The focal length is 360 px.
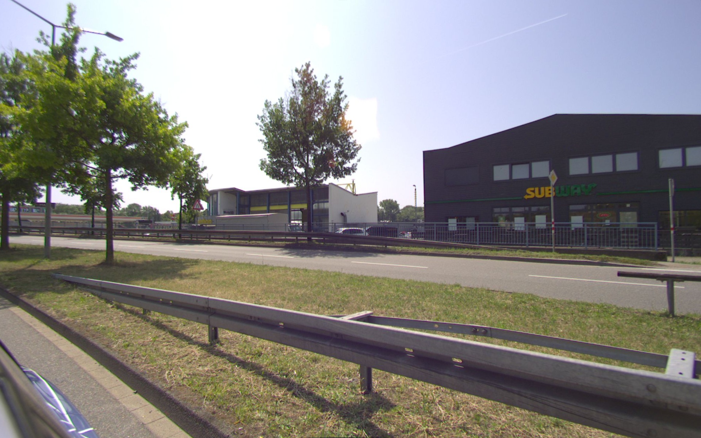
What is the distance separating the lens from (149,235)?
110 feet

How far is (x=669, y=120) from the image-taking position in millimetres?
20312

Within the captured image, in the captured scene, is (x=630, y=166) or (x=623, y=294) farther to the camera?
(x=630, y=166)

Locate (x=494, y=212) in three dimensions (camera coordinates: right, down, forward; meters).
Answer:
(10.31, -0.38, 25.15)

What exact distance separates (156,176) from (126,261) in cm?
313

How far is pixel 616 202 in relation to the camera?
849 inches

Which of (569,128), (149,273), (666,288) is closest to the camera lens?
(666,288)

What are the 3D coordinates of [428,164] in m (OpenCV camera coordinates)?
(6.32, -3.94, 27.65)

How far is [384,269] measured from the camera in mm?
11271

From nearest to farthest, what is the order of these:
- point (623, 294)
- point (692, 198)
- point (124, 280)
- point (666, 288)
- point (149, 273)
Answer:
1. point (623, 294)
2. point (666, 288)
3. point (124, 280)
4. point (149, 273)
5. point (692, 198)

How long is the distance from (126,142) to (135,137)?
0.94m

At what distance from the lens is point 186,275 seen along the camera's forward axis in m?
9.66

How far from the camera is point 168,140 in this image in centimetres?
1182

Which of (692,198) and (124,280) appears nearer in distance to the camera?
(124,280)

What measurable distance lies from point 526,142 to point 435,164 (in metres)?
6.23

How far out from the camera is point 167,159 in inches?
479

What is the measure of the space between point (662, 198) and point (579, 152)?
4.79m

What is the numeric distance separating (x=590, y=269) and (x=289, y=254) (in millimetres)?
11504

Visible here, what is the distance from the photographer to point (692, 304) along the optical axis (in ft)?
19.9

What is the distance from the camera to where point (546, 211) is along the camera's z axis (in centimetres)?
2348

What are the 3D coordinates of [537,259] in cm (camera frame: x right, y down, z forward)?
(661, 139, 1251)

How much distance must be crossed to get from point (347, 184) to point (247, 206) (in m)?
12.3

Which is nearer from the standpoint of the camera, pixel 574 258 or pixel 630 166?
pixel 574 258
